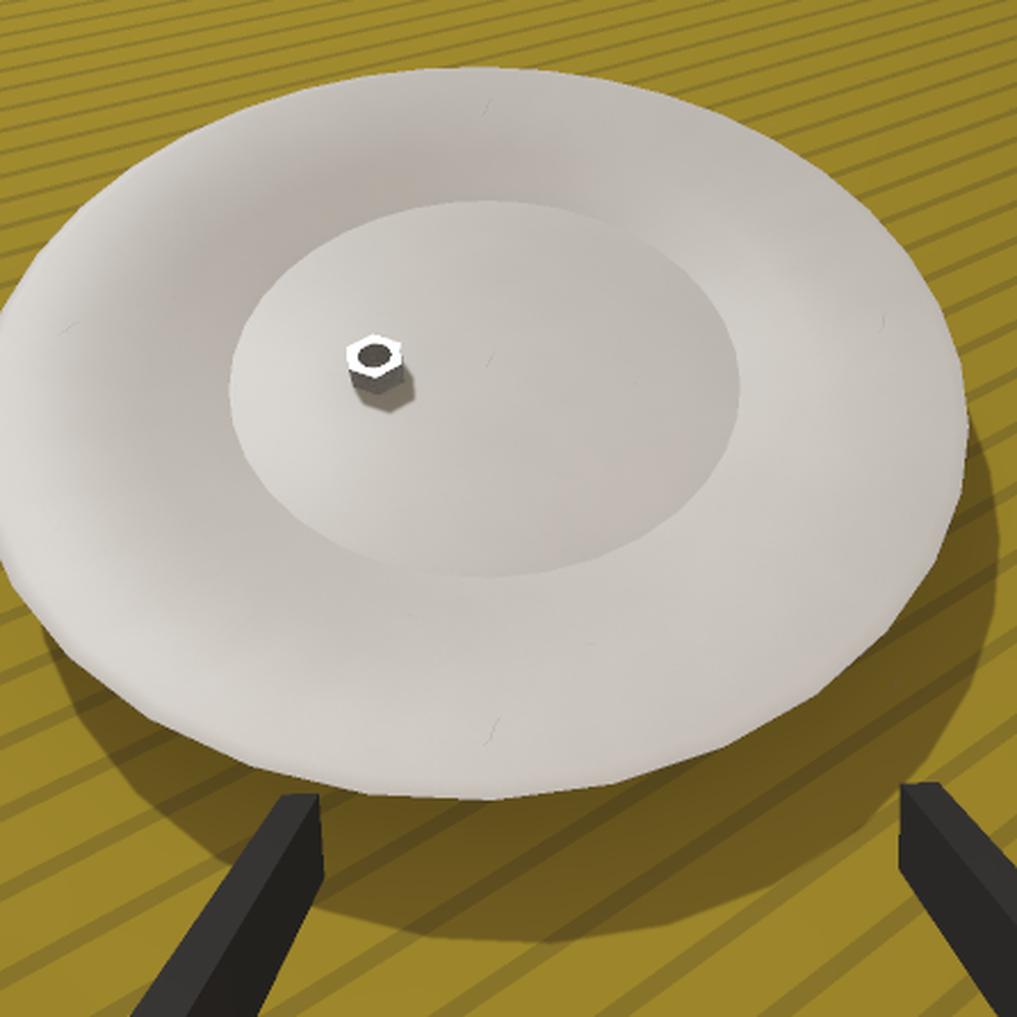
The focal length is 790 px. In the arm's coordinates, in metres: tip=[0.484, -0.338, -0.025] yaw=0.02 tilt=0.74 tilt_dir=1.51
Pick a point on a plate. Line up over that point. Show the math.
Plate: pixel (539, 470)
Spot straight below the gripper: (570, 905)
Offset right in the image ≈ -0.006 m
Offset up in the image ≈ 0.090 m
Image right, in the arm's axes = (cos(yaw), sin(yaw)) = (cos(0.02), sin(0.02)) = (1.000, 0.020)
Image up, in the arm's axes = (-sin(yaw), cos(yaw)) = (-0.020, 1.000)
Move = offset right · image right + offset up · image up = -0.006 · (1.000, 0.020) + 0.090 · (-0.020, 1.000) = (-0.008, 0.090) m
Goal = tip + move = (0.484, -0.338) + (-0.008, 0.090) = (0.476, -0.248) m
Length of the move = √((-0.008)² + 0.090²) = 0.090 m
Already lined up (within 0.02 m)? 0.090 ≥ 0.02, so no
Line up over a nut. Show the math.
Nut: pixel (375, 354)
Spot straight below the gripper: (570, 905)
Offset right in the image ≈ -0.049 m
Offset up in the image ≈ 0.123 m
Image right, in the arm's axes = (cos(yaw), sin(yaw)) = (cos(0.02), sin(0.02)) = (1.000, 0.020)
Image up, in the arm's axes = (-sin(yaw), cos(yaw)) = (-0.020, 1.000)
Move = offset right · image right + offset up · image up = -0.049 · (1.000, 0.020) + 0.123 · (-0.020, 1.000) = (-0.051, 0.122) m
Goal = tip + move = (0.484, -0.338) + (-0.051, 0.122) = (0.433, -0.216) m
Length of the move = √((-0.051)² + 0.122²) = 0.132 m
Already lined up (within 0.02 m)? 0.132 ≥ 0.02, so no
